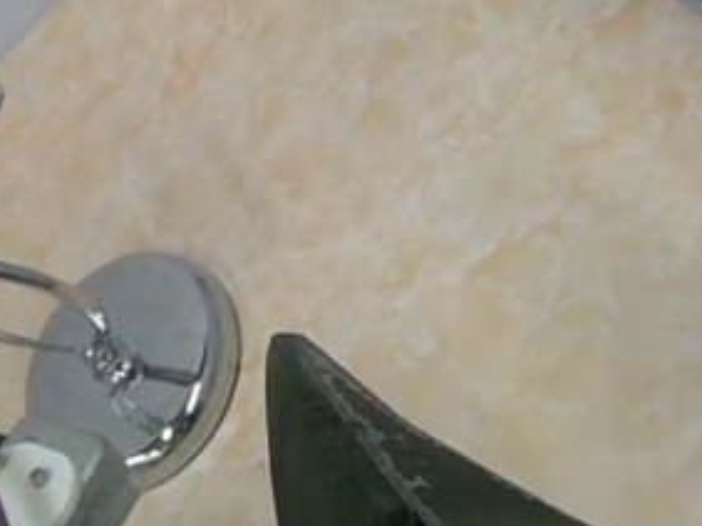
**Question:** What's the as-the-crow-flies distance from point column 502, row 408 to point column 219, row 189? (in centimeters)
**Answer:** 23.6cm.

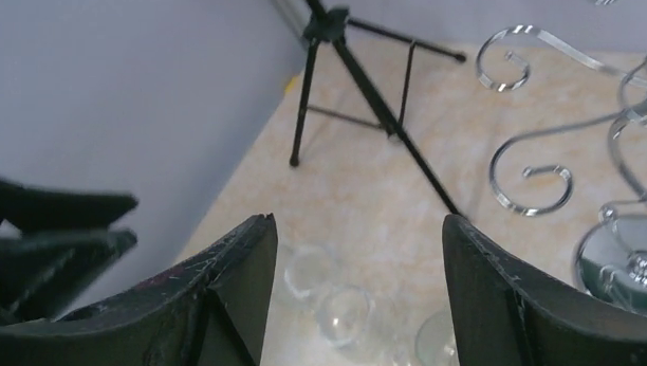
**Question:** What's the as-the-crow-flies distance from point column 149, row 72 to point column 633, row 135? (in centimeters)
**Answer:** 77.0cm.

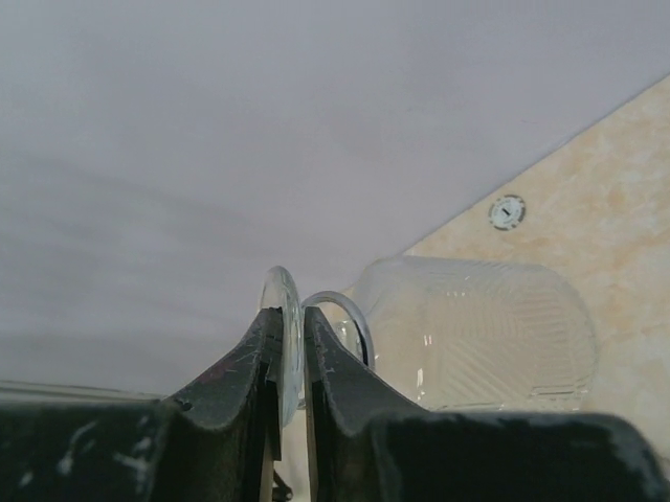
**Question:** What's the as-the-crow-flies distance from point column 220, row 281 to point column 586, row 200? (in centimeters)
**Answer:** 43.6cm.

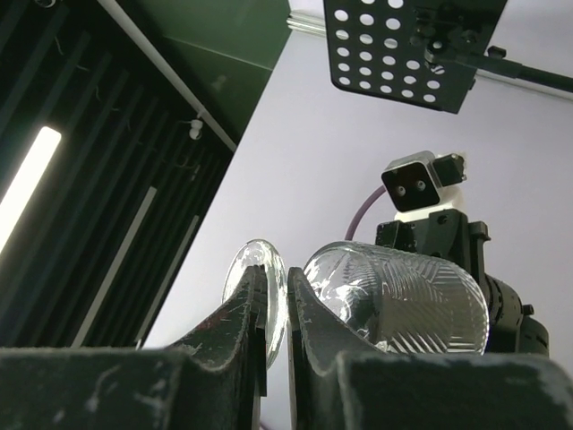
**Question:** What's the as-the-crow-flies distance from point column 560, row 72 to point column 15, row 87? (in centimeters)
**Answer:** 179.5cm.

